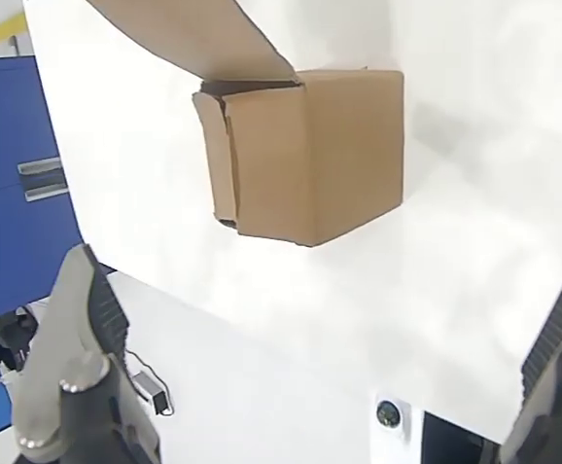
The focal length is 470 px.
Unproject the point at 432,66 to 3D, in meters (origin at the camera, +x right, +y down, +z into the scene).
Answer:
(0.082, -0.086, 0.236)

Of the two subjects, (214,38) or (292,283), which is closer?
(214,38)

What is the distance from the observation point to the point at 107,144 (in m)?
0.544

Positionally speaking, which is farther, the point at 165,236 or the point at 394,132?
the point at 165,236

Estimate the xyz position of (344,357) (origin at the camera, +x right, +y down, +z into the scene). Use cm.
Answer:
(5.4, 9.6, 35.5)

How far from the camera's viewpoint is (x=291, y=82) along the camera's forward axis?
0.205 meters

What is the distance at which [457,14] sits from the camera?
219 millimetres

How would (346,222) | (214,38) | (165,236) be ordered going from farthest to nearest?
(165,236)
(346,222)
(214,38)

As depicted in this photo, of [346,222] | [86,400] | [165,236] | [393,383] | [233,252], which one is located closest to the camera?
[86,400]

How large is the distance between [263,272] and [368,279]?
11.2 centimetres

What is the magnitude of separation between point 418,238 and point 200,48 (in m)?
0.162

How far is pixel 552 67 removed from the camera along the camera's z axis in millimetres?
195

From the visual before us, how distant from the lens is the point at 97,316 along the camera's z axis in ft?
0.334

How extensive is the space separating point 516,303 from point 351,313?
121 mm

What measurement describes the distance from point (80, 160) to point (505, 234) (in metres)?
0.543

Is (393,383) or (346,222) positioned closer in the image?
(346,222)

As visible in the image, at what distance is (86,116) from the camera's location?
56.6 centimetres

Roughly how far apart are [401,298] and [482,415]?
0.283 feet

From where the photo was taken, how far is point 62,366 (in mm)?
90

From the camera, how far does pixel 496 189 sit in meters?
0.231

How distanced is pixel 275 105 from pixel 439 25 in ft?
0.320

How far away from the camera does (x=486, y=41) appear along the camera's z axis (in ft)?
0.697

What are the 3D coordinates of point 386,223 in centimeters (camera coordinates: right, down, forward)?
(7.0, -0.5, 28.8)
